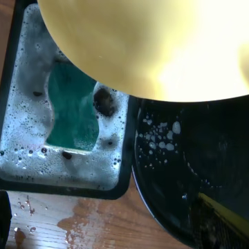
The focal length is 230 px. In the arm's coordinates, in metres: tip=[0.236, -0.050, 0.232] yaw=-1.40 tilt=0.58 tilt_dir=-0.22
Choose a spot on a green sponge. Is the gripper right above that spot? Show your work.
Green sponge: at (73, 107)
Going straight down, the gripper lands at: (59, 160)
Offset right in the picture ≈ 0.015 m
Offset up in the picture ≈ 0.075 m
Picture right, in the arm's axes = (cos(yaw), sin(yaw)) = (cos(-1.40), sin(-1.40)) = (0.170, -0.985)
Picture up, in the arm's axes = (-sin(yaw), cos(yaw)) = (0.985, 0.170)
Move = offset right × picture right + offset up × picture up = 0.015 × (0.170, -0.985) + 0.075 × (0.985, 0.170) = (0.076, -0.002) m
New position = tip + move = (0.236, -0.050) + (0.076, -0.002) = (0.312, -0.052) m
Distance to move = √(0.076² + (-0.002)²) = 0.076 m
Lined up (within 0.02 m)? 0.076 ≥ 0.02, so no
